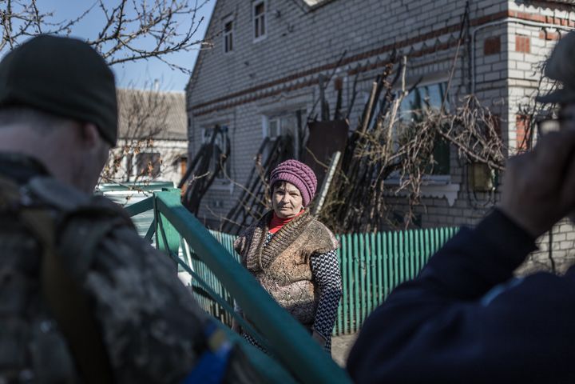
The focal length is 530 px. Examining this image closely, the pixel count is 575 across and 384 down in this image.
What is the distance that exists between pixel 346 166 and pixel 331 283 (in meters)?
4.75

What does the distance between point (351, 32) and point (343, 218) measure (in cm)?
358

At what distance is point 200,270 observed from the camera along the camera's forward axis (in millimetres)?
6176

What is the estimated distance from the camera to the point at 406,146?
6.61 meters

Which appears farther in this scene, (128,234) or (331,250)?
(331,250)

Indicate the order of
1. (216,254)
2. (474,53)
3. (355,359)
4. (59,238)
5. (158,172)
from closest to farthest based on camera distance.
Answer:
(59,238), (355,359), (216,254), (158,172), (474,53)

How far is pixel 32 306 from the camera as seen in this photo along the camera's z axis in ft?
2.36

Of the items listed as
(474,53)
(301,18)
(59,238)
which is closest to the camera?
(59,238)

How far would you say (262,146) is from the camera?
1052cm

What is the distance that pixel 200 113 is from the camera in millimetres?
14312

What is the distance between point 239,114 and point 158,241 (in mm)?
10319

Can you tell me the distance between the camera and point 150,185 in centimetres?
500

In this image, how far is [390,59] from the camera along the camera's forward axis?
777cm

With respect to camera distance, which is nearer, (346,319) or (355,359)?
(355,359)

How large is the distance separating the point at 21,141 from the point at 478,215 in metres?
6.54

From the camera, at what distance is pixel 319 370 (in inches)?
40.4

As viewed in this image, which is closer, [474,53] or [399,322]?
[399,322]

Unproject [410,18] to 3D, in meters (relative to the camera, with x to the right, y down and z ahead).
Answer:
(1.80, -2.52, 7.76)

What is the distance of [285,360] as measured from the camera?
1.10 m

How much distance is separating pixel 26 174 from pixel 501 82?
6.54 metres

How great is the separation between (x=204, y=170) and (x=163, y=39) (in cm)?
864

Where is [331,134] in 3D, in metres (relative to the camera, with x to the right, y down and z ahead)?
(0.63, -0.84, 7.73)

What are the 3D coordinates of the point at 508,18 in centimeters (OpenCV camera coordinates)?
(265, -209, 640)
